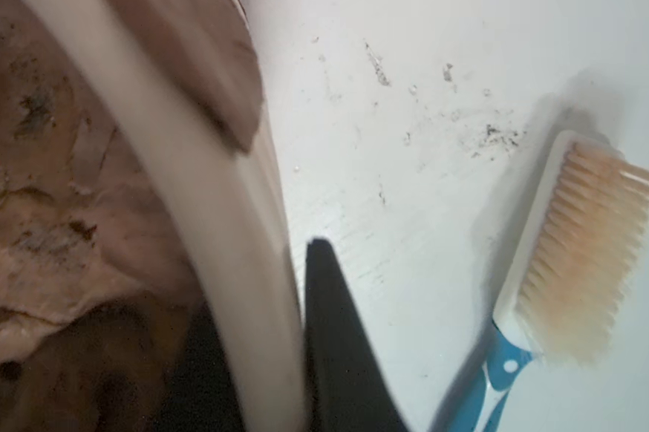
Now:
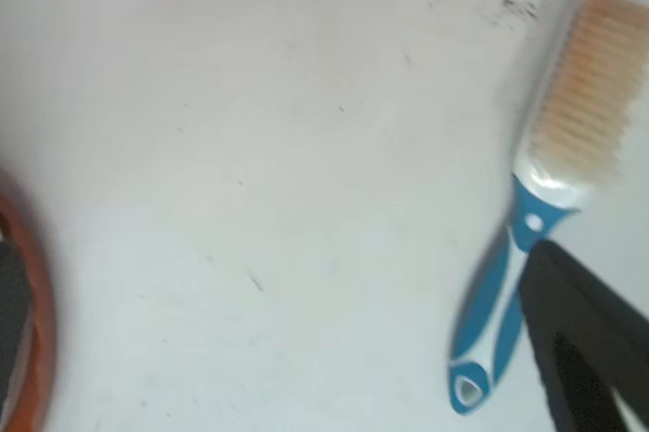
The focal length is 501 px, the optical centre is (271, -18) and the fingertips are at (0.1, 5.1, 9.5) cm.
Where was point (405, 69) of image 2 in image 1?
[379, 209]
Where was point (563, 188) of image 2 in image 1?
[544, 344]
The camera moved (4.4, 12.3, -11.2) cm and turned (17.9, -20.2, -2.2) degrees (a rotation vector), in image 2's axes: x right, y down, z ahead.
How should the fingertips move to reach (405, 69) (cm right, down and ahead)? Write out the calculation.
Match in image 1: (379, 209)
Lens distortion: small
Corrected for the turn = (379, 209) rotated by (-17.9, 20.2, 2.2) degrees = (634, 521)
Parallax in y = 521 - 69 = 452 px
Pixels from centre = 521 - (-18) = 539 px
Depth = (focal length * move down - pixels from centre * move ahead) / parallax = (501 * 12.3 - 539 * (-11.2)) / 452 = (6162.3 - (-6036.8)) / 452 = 12199.1 / 452 = 27.0 cm
Right of the camera: about 7.2 cm
Down from the camera: about 4.4 cm
From the fingertips = (right, down, depth) - fingertips = (7.2, 4.4, 27.0) - (0.1, 5.1, 9.5) = (7.1, -0.7, 17.5) cm
Is that point where the fingertips would close? no
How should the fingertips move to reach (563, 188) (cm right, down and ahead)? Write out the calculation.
Match in image 1: (544, 344)
Lens distortion: small
Corrected for the turn = (544, 344) rotated by (-17.9, 20.2, 2.2) degrees = (1067, 989)
Parallax in y = 989 - 188 = 801 px
Pixels from centre = 989 - (-18) = 1007 px
Depth = (focal length * move down - pixels from centre * move ahead) / parallax = (501 * 12.3 - 1007 * (-11.2)) / 801 = (6162.3 - (-11278.4)) / 801 = 17440.7 / 801 = 21.8 cm
Right of the camera: about 12.7 cm
Down from the camera: about 8.4 cm
From the fingertips = (right, down, depth) - fingertips = (12.7, 8.4, 21.8) - (0.1, 5.1, 9.5) = (12.6, 3.3, 12.3) cm
Is that point where the fingertips would close? no
